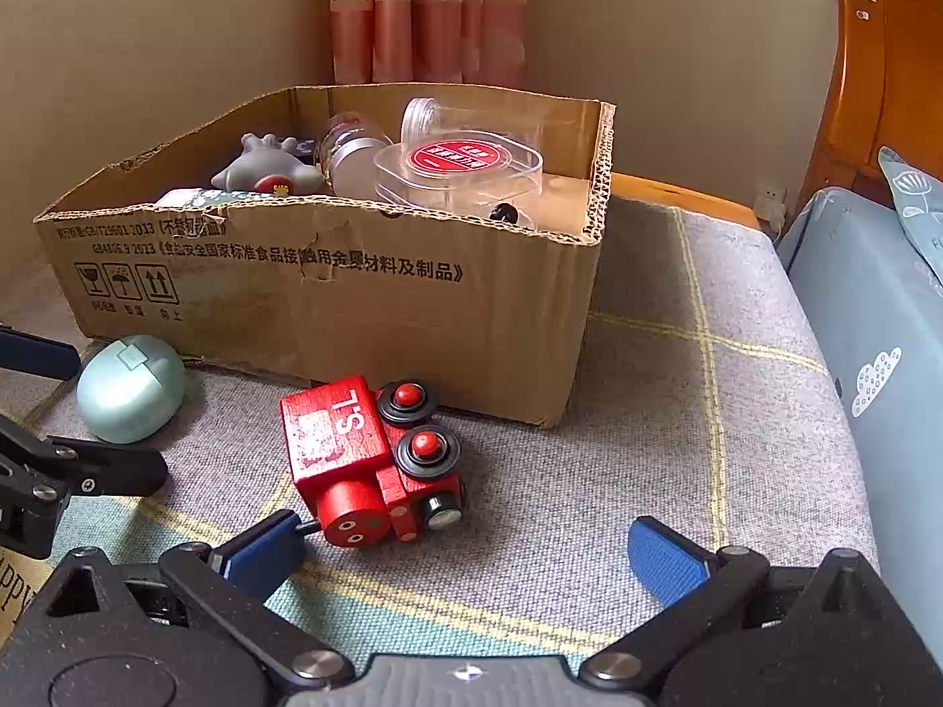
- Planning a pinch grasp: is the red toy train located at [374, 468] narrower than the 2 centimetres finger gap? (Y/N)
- N
